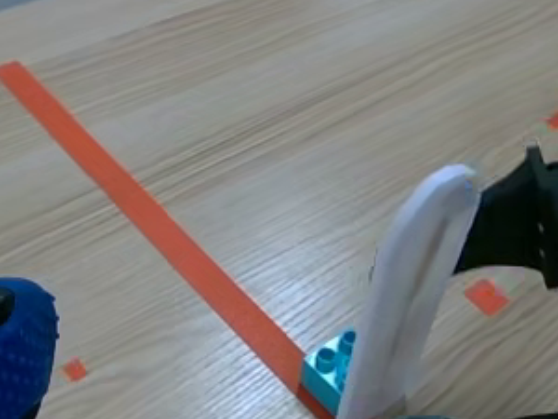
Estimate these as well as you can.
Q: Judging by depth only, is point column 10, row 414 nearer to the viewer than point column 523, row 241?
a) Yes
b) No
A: a
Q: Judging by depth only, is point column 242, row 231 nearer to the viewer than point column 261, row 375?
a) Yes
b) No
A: b
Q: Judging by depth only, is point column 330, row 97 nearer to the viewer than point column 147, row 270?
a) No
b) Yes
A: a
